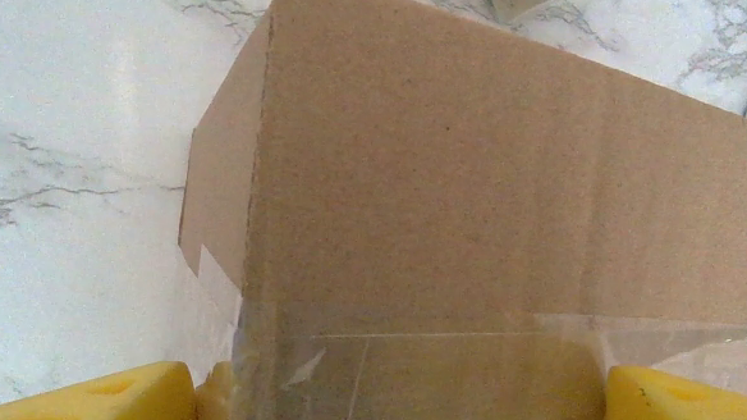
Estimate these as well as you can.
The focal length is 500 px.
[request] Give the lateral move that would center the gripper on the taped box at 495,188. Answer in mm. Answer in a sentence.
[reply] The sideways correction needed to align the end effector with the taped box at 495,188 is 15 mm to the right.
